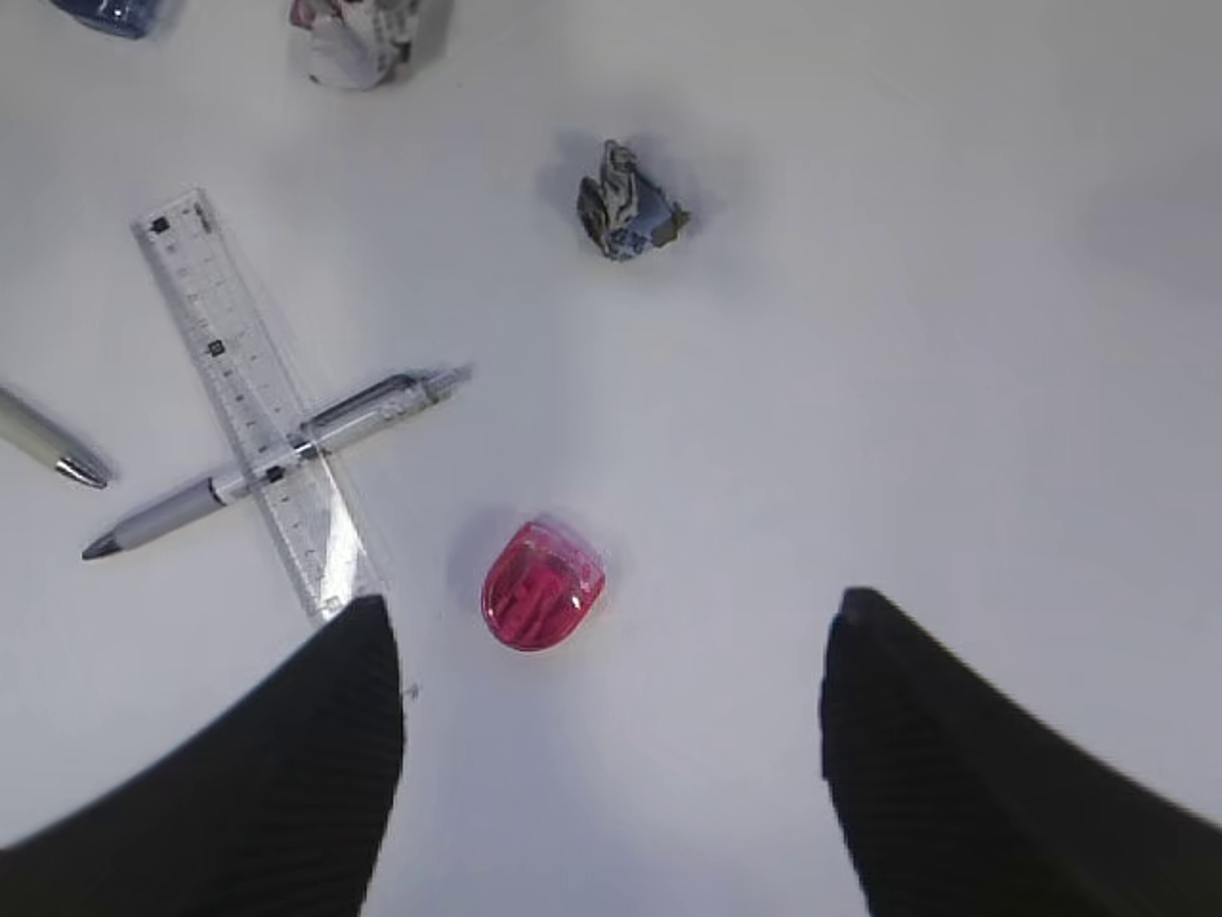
How far does the grey pen at pixel <396, 400> lie from the point of view of this shot? Answer: 331 mm
How far is the pink pencil sharpener at pixel <545, 581> to the grey pen at pixel <396, 400>? Answer: 83 mm
Is the pink pencil sharpener small enough across to fit a 70 mm opening? Answer: yes
Give the depth of the pink pencil sharpener relative to the camera. Answer: 327 mm
